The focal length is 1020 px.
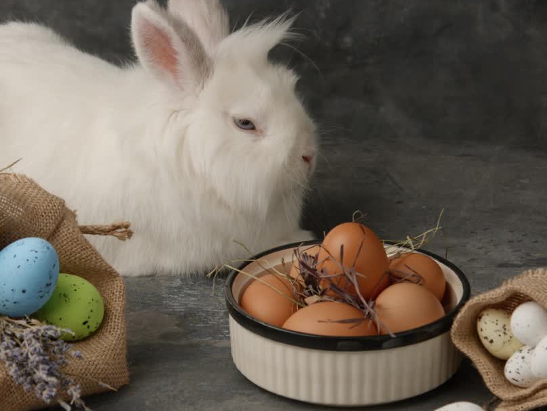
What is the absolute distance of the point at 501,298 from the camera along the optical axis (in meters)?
2.32

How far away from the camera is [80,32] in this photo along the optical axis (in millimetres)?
4811

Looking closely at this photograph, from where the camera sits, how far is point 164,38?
2948mm

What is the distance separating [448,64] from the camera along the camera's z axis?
4785 mm

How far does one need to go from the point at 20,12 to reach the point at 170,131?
2.08 meters

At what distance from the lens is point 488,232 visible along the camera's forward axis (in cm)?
357

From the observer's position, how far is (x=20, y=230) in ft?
8.19

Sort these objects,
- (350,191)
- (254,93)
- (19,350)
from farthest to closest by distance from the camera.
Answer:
(350,191)
(254,93)
(19,350)

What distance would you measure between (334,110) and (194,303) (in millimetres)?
1977

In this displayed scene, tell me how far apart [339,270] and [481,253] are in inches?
42.5

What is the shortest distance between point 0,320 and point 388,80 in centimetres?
286

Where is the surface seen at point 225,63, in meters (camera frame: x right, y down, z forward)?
(-0.14, -0.42, 3.04)

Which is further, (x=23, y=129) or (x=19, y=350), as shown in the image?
(x=23, y=129)

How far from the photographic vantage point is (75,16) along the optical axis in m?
4.80

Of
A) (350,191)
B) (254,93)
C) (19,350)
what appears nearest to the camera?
(19,350)

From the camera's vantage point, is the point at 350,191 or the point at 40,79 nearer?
the point at 40,79

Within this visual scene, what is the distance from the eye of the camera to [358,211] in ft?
11.4

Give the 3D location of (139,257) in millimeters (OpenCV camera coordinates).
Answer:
(-428, 166, 3244)

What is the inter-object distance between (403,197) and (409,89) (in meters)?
1.02

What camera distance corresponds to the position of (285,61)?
15.8 feet

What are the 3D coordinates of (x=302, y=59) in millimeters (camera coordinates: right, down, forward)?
(140, -694, 4857)

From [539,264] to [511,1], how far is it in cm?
176

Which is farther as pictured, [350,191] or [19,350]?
[350,191]
